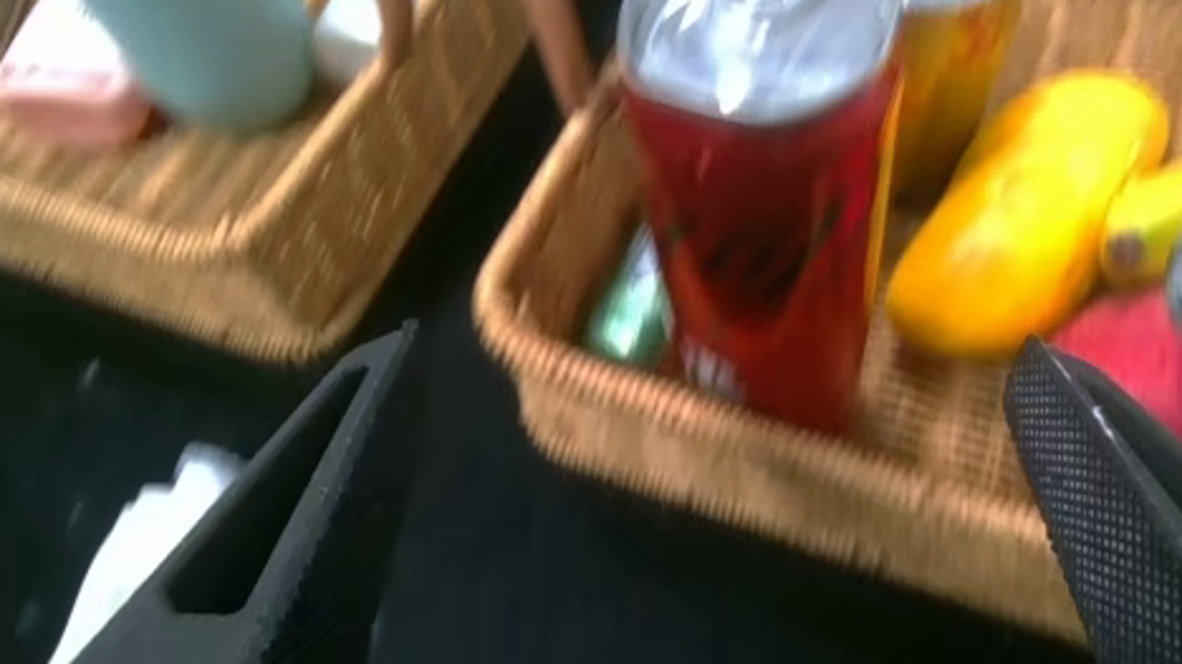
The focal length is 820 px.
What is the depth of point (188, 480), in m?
0.252
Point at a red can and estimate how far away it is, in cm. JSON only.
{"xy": [758, 16], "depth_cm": 14.5}
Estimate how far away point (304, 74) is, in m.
0.339
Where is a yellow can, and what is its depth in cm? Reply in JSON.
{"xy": [968, 8], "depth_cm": 22.8}
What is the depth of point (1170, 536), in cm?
8.9
